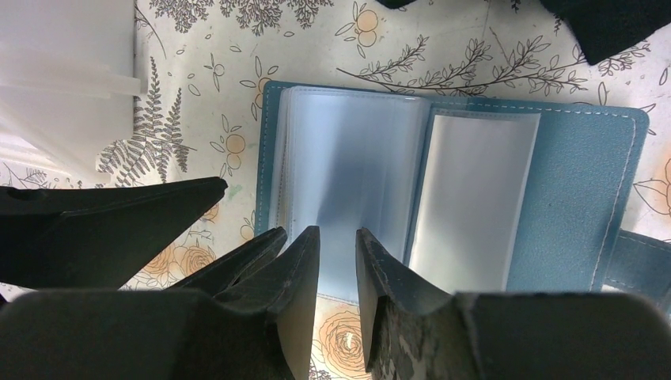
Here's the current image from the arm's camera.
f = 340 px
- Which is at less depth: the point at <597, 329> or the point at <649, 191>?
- the point at <597, 329>
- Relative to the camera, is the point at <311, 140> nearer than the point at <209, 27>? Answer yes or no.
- yes
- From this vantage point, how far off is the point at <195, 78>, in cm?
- 19.6 cm
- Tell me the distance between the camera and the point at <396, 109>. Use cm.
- 14.4 cm
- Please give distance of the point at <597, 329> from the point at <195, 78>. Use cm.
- 21.1 cm
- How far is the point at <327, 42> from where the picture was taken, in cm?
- 16.6 cm
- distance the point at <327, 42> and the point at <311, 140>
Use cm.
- 5.1 cm
